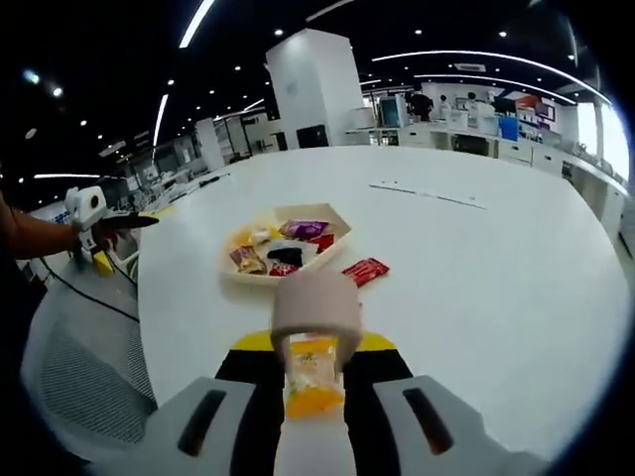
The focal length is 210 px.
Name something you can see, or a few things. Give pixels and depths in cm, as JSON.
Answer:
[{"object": "red packet", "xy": [364, 270], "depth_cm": 24.4}, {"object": "yellow wrapped snack", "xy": [316, 386], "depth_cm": 13.4}]

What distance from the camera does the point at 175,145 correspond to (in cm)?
511.3

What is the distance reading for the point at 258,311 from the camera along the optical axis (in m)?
0.234

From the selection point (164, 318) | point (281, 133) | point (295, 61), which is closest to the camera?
point (164, 318)

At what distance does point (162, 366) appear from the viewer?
17.0cm

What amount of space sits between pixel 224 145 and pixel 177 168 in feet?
5.683

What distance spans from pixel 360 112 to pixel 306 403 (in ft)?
9.553

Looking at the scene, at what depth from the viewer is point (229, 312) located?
0.240 m

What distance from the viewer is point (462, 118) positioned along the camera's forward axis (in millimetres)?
1477

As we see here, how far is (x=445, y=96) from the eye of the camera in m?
4.474

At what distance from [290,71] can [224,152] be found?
4.198 m

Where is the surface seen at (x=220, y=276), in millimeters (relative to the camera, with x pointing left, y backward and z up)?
(151, -310, -57)

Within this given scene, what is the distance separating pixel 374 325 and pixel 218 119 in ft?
23.843

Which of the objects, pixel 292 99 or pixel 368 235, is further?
pixel 292 99

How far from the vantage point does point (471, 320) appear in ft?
0.510

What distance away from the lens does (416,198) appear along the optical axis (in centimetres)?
40.6

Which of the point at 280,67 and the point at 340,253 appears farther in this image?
the point at 280,67

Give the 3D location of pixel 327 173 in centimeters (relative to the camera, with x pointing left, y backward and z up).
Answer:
(-4.5, -70.3, 23.5)
